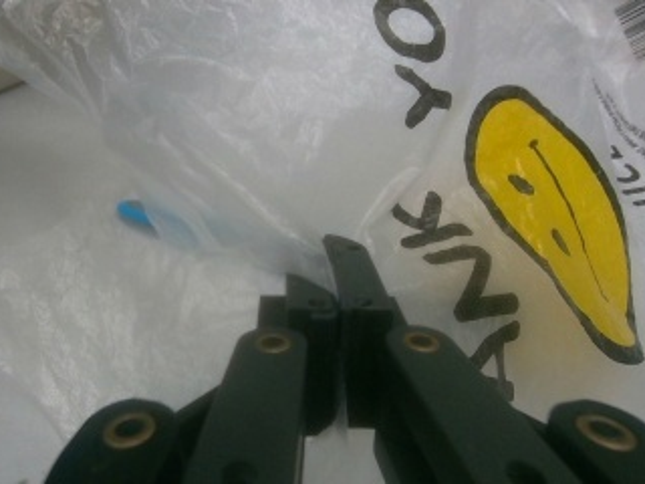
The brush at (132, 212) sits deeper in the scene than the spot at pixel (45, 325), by 1.4 in.
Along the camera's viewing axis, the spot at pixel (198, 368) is 6.5 in out.
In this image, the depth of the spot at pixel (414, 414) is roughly 2.4 in.
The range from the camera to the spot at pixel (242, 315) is 7.1 in.
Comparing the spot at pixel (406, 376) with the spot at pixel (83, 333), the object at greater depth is the spot at pixel (83, 333).
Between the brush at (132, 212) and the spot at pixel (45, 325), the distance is 2.5 in.
